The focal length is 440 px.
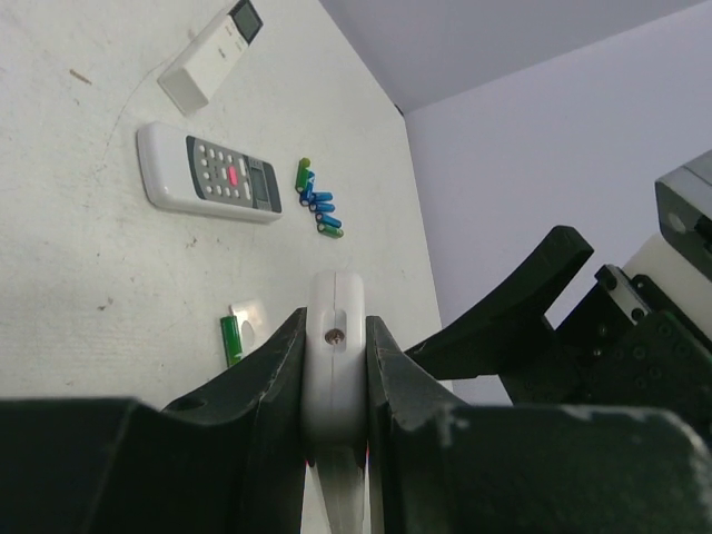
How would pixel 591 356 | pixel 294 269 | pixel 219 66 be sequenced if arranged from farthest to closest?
1. pixel 294 269
2. pixel 219 66
3. pixel 591 356

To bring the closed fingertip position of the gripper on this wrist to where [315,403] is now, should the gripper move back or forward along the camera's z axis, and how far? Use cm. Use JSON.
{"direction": "back", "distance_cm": 7.4}

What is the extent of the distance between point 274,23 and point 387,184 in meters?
0.320

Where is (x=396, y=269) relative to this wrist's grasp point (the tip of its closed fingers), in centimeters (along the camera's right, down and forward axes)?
(7.1, -2.1, 52.8)

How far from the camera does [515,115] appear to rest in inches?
34.60

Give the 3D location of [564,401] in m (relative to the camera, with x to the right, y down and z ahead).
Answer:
(0.107, 0.066, 0.221)

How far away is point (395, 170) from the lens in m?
0.799

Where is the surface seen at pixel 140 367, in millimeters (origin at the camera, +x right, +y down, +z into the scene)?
(-117, 52, 238)

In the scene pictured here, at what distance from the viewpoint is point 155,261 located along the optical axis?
26.2 centimetres

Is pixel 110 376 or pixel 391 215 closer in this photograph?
pixel 110 376

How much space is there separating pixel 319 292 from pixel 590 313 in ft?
0.546

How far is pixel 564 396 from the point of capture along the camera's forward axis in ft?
0.725

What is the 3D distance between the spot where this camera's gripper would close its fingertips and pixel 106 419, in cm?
11.7

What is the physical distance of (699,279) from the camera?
0.587 ft

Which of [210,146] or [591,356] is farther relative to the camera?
[210,146]

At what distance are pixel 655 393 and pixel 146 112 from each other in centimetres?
31.9

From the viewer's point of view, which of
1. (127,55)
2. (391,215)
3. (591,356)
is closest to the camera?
(591,356)

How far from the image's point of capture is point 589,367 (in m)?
0.219

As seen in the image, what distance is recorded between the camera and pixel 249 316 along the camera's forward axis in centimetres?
32.7

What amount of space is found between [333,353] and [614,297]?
164mm

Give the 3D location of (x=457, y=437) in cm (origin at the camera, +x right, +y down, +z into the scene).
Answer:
(0.8, 1.2, 3.2)

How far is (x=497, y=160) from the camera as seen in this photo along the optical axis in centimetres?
87.9

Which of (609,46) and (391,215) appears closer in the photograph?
(391,215)

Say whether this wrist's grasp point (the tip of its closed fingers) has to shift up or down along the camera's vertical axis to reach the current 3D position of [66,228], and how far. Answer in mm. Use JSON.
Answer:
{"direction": "up", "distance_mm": 39}

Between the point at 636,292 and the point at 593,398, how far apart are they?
0.177ft

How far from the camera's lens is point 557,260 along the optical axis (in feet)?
0.704

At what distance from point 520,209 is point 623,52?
34.2cm
